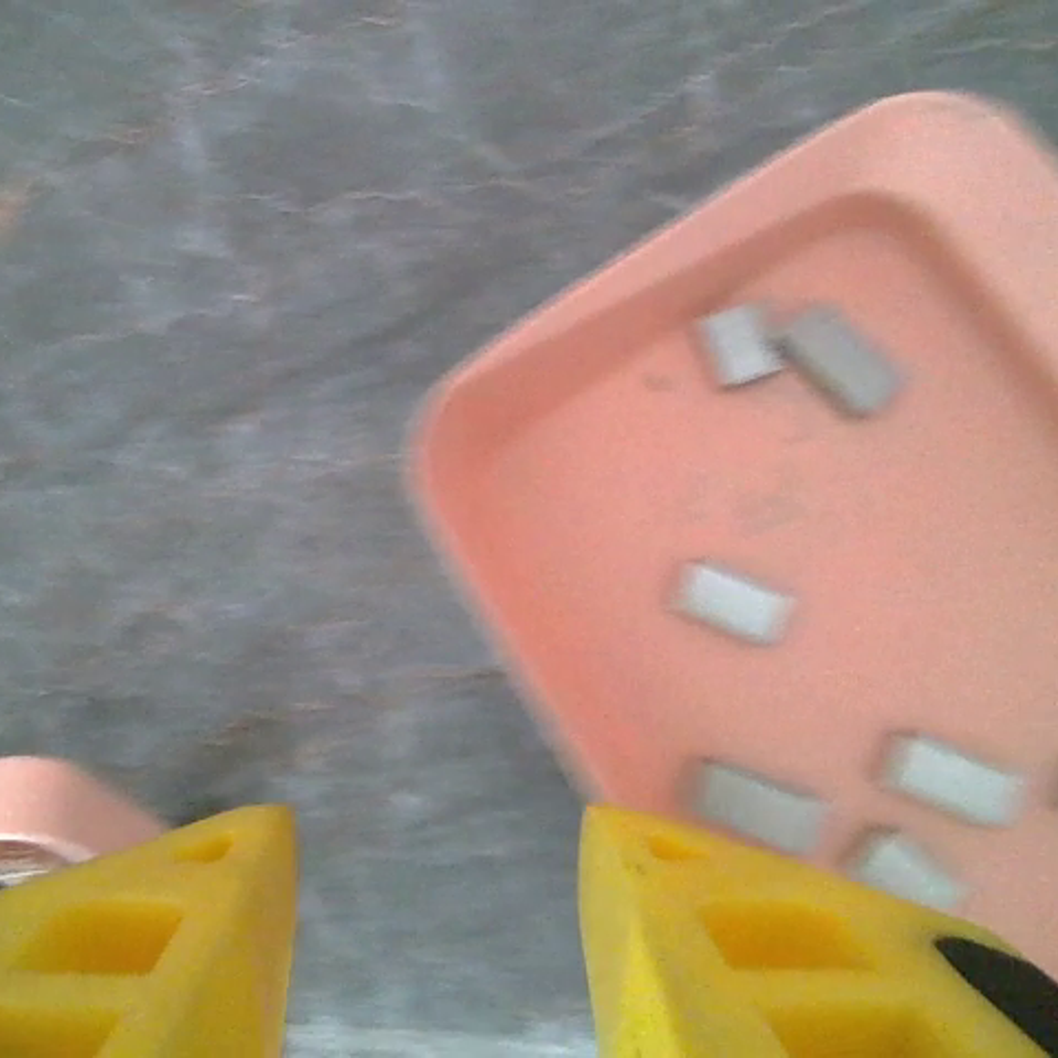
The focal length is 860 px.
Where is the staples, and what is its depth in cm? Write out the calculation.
Location: (737, 602)
Edges: (679, 584), (785, 623)
Size in pixels = √((785 - 679)² + (623 - 584)²) = 113 px
Physical size ≈ 2.4 cm
Depth = focal length · physical size / size in pixels = 860 · 2.4 / 113 = 18.3 cm
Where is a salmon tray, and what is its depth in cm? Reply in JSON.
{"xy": [483, 530], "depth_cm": 20.6}
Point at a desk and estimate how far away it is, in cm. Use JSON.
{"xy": [54, 331], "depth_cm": 23.9}
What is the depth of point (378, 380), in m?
0.219
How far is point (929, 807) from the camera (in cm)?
18.4
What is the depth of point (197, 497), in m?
0.226
